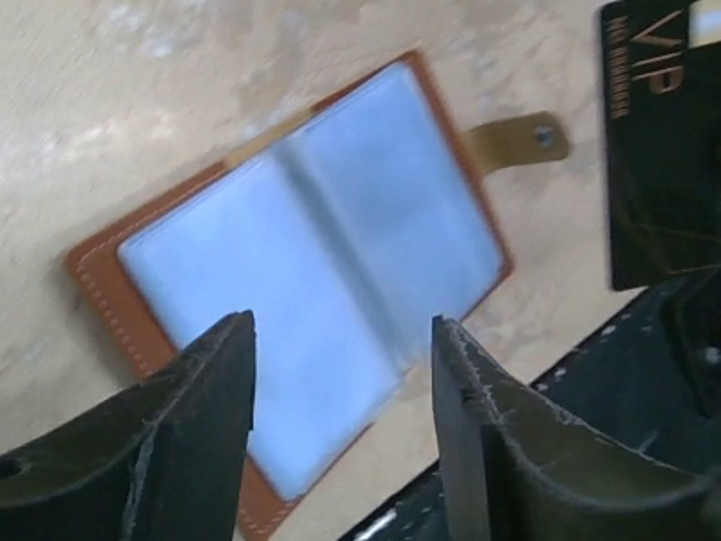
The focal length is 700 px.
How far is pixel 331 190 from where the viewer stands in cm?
23.6

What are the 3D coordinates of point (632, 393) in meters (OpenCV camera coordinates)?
(0.135, 0.061, 0.346)

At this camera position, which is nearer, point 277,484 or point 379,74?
point 277,484

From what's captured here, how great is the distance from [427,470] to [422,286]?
0.072 meters

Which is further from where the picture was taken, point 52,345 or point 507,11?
point 507,11

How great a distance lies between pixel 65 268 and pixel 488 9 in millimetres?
210

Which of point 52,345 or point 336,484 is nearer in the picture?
point 52,345

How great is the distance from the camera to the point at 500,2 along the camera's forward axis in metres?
0.306

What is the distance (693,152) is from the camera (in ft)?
0.554

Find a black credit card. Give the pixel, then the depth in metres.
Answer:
[707, 140], 0.167 metres

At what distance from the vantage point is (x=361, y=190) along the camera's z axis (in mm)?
243

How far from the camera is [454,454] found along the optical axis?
0.108 m

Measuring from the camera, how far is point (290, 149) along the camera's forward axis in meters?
0.228

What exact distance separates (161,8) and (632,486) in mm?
200

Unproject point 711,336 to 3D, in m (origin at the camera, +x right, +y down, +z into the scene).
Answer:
(0.195, 0.037, 0.382)

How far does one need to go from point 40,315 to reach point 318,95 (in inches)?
4.63

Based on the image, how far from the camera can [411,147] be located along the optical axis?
258 mm

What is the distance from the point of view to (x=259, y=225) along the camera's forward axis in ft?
0.719
